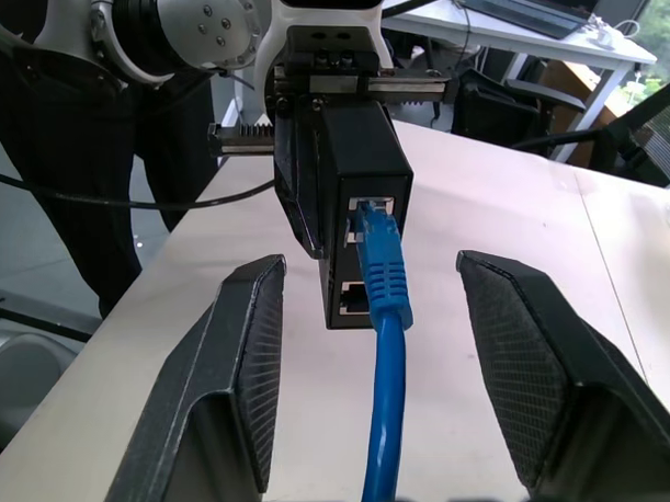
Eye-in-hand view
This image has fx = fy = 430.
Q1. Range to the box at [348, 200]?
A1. 12.1cm.

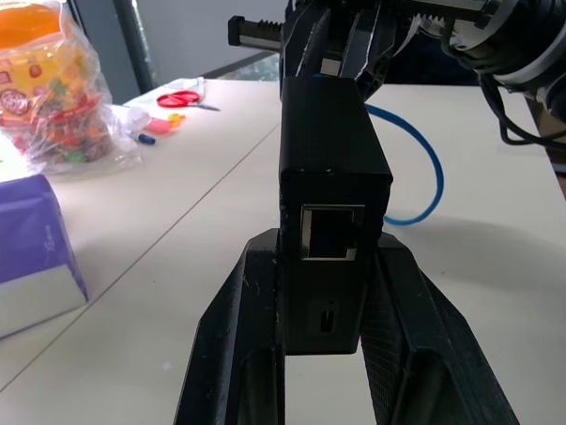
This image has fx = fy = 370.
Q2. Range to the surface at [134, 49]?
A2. 103.1cm.

